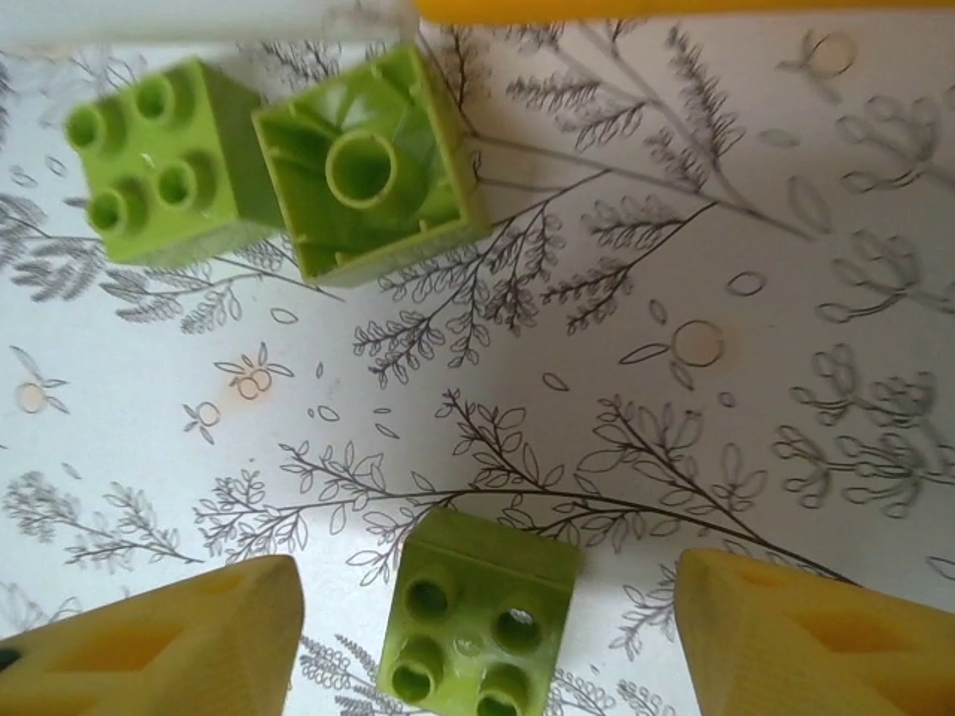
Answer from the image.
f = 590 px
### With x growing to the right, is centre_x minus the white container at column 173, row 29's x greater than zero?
yes

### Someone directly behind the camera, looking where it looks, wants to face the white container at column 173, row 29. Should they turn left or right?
left

